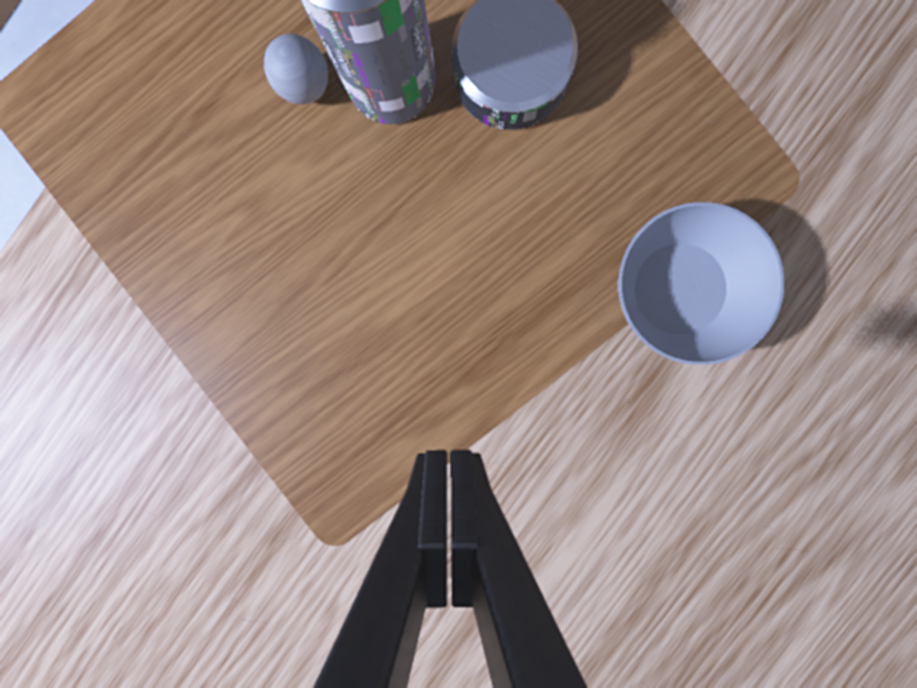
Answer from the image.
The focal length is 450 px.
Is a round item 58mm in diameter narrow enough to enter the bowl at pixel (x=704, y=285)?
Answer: yes
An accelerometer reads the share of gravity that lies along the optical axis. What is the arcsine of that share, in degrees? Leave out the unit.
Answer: 88
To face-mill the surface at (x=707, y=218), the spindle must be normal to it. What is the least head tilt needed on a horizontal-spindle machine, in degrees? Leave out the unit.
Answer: 30
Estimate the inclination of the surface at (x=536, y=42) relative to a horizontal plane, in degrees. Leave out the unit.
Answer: 0
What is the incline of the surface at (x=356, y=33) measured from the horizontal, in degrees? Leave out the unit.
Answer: 90
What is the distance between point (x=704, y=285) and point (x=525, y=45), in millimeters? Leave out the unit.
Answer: 209
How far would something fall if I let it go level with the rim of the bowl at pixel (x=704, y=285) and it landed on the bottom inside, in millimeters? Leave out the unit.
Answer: 29
